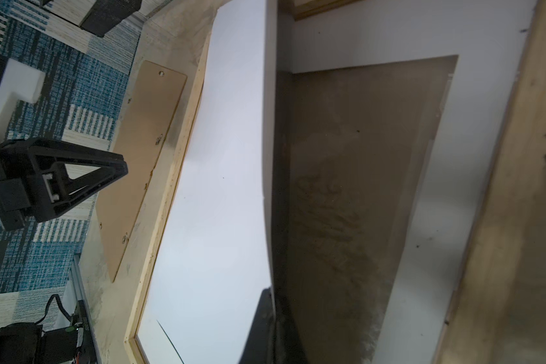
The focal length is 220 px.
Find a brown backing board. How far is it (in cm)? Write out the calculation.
Pixel: (158, 88)
Opposite edges: (102, 245), (165, 67)
Span in pixels = sqrt((165 - 102)**2 + (245 - 67)**2) = 189 px
Physical span ~ 41.3 cm
Distance from the camera = focal length * physical span / span in pixels = 220 * 41.3 / 189 = 48.1 cm
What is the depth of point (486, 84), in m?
0.12
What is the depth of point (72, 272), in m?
0.68
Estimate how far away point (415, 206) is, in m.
0.13
